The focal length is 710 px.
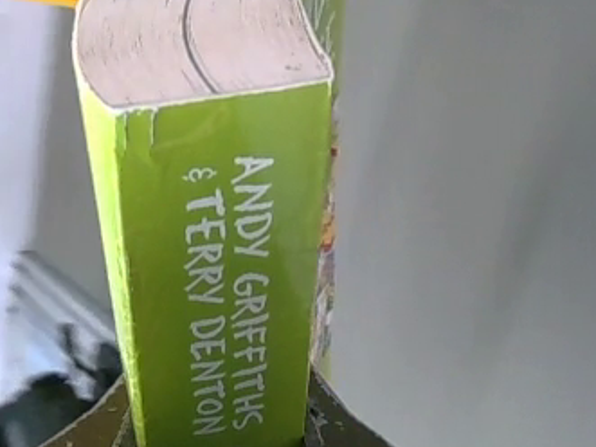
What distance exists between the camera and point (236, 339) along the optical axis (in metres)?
0.081

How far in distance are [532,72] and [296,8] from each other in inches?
12.58

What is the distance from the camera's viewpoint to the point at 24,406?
0.506 m

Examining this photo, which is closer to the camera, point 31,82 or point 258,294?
point 258,294

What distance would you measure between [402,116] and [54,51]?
0.447 m

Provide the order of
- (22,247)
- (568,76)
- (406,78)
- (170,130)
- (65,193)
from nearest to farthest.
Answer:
(170,130) < (568,76) < (406,78) < (65,193) < (22,247)

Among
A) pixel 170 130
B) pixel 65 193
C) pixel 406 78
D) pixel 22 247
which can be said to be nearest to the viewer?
pixel 170 130

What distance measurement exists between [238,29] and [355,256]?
38.2 cm

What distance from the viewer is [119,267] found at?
72 millimetres

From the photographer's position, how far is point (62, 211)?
72.5 cm

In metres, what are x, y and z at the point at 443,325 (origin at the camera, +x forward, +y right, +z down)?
(0.405, 0.082, 0.058)

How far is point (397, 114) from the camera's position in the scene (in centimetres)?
42.4

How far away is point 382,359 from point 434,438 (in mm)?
56

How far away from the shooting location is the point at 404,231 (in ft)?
1.386

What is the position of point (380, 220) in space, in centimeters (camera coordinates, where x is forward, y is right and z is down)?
(43.4, 4.9, -0.1)

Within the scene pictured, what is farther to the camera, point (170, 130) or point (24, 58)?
point (24, 58)

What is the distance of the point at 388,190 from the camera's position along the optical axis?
430 millimetres

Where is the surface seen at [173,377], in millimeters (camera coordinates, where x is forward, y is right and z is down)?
(81, -15, 18)

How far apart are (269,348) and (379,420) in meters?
0.375

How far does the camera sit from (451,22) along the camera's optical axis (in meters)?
0.398

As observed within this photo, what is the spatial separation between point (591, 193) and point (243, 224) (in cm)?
31.1

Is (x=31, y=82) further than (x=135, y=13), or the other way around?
(x=31, y=82)

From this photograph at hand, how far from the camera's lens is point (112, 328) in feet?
2.156
